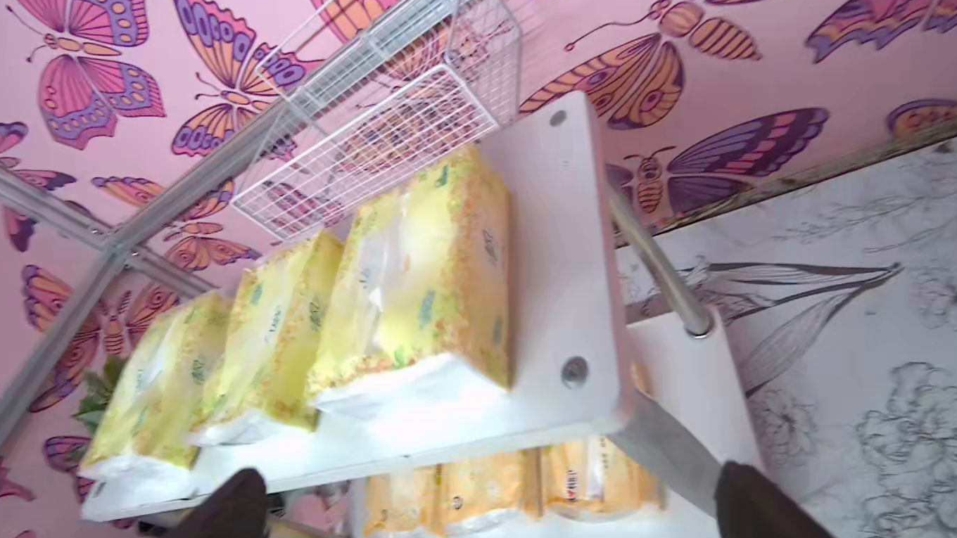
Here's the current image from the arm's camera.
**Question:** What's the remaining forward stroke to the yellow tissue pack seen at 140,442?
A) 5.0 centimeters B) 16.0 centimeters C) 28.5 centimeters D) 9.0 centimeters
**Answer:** B) 16.0 centimeters

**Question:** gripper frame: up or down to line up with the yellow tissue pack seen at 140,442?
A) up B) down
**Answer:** B) down

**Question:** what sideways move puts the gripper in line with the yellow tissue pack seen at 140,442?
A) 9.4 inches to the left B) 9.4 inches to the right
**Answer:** A) 9.4 inches to the left

